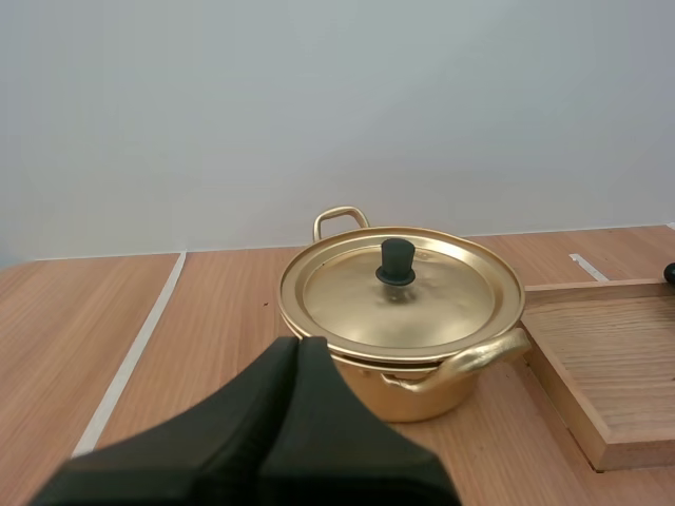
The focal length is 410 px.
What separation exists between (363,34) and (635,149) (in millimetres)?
346

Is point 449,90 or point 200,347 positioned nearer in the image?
point 200,347

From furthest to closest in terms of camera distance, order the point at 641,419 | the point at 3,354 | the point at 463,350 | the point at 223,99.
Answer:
the point at 223,99 > the point at 3,354 > the point at 641,419 > the point at 463,350

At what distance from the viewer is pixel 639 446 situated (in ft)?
0.77

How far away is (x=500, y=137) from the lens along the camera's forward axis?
45.9 centimetres

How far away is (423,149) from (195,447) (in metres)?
0.44

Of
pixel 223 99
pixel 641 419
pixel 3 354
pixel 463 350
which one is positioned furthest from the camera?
pixel 223 99

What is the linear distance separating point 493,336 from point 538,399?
9.4 centimetres

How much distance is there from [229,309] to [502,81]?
36.4cm

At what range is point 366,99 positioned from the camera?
42.7 centimetres

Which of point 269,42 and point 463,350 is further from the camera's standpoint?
point 269,42

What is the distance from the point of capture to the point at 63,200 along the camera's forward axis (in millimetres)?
456

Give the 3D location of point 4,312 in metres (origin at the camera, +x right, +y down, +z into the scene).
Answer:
(-0.331, 0.064, 0.399)

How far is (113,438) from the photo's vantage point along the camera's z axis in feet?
0.89

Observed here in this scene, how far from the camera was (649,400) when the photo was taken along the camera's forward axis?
0.907 feet

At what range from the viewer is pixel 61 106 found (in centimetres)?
40.7

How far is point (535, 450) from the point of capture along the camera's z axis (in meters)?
0.26

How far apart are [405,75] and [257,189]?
0.658ft

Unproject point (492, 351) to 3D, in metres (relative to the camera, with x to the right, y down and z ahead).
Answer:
(0.075, 0.053, 0.207)

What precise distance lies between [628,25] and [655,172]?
18.1cm

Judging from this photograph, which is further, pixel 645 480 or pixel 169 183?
pixel 169 183

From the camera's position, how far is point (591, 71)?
430 mm

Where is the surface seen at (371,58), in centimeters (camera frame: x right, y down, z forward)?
(2.9, -18.8, 40.8)
